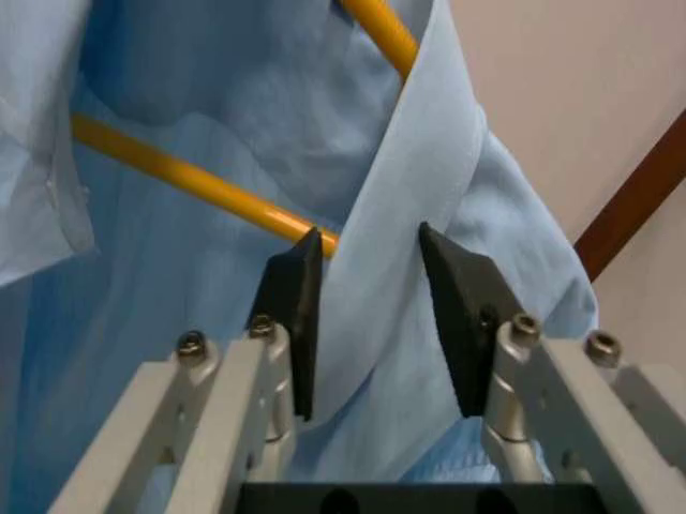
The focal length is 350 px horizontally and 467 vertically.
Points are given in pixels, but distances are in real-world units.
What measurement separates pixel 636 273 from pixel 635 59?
0.287 meters

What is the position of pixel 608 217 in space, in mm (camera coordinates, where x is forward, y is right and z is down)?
(532, 413, -46)

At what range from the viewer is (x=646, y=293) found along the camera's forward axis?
25.67 inches

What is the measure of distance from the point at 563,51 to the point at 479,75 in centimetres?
13.1

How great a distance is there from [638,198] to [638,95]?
148 millimetres

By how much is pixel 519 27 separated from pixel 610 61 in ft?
0.495

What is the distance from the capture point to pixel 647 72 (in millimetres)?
557

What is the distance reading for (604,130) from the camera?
58.7 cm

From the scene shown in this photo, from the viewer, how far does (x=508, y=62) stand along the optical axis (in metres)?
0.586

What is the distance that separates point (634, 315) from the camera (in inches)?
26.21

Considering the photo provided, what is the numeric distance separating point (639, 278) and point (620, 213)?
0.198m

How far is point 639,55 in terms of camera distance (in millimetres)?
553

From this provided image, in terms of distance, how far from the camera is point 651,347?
0.675 meters

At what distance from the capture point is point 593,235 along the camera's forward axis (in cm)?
54.2

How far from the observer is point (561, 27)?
0.560 m

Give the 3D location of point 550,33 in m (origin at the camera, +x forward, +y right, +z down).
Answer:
(0.565, 0.344, -0.274)

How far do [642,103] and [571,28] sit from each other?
0.151 m

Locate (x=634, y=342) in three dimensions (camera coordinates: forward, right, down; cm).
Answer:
(67.7, 57.7, 12.4)
